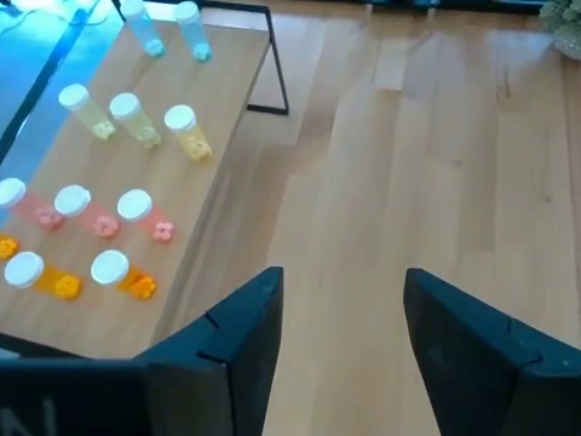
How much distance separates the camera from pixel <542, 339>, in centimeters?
6.3cm
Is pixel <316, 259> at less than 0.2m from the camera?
no
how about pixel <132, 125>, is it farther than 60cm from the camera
no
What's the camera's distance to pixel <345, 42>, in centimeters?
67.0cm
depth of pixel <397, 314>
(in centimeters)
46.2cm
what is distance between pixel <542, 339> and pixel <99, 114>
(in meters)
0.452m
